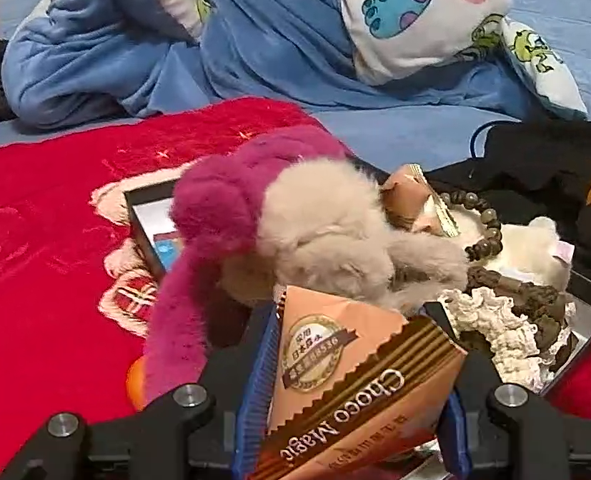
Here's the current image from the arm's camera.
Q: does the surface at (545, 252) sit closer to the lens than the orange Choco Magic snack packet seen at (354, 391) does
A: nope
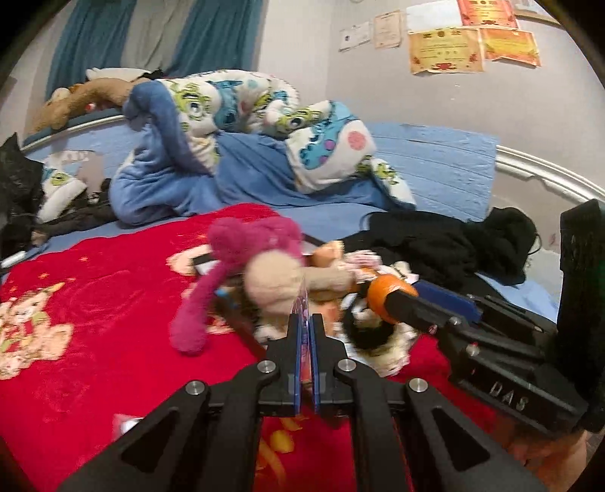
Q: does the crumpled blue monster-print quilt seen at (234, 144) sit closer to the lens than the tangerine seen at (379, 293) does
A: nope
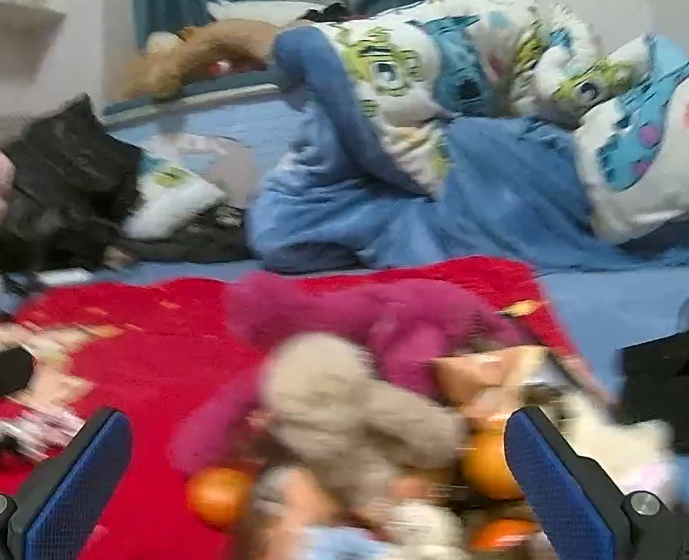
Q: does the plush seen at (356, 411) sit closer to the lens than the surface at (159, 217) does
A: yep
